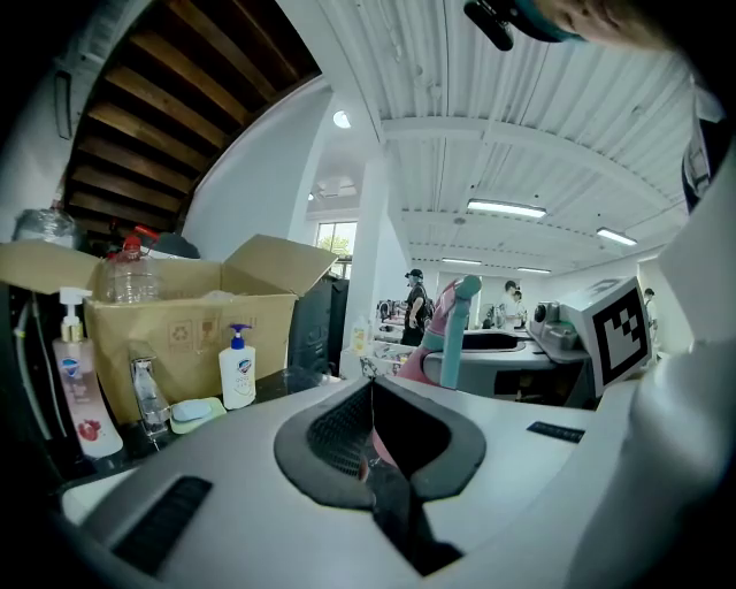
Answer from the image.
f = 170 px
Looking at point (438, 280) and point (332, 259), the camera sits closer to point (332, 259).
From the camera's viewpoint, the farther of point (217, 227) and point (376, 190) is point (376, 190).
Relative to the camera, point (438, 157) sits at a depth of six feet.
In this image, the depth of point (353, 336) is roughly three feet.
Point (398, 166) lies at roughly six feet from the camera.
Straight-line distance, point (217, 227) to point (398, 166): seven feet.
